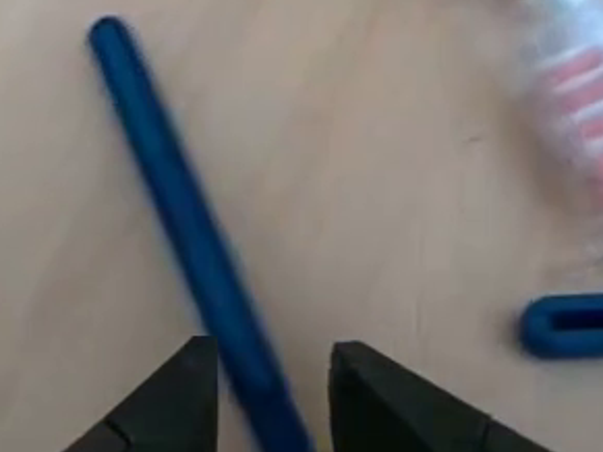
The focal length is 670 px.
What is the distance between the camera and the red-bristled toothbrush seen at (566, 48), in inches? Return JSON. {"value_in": 5.1}
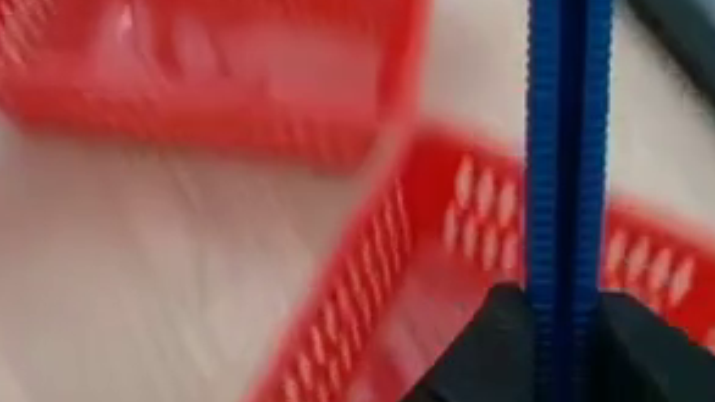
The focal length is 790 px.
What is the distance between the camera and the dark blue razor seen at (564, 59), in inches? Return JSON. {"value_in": 3.4}
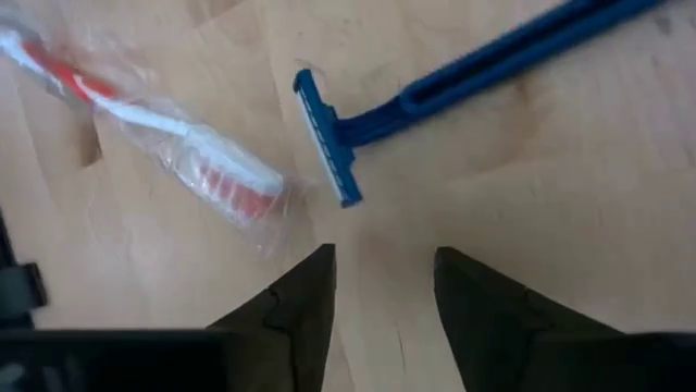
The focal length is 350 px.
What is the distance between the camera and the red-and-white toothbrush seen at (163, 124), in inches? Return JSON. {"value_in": 5.6}
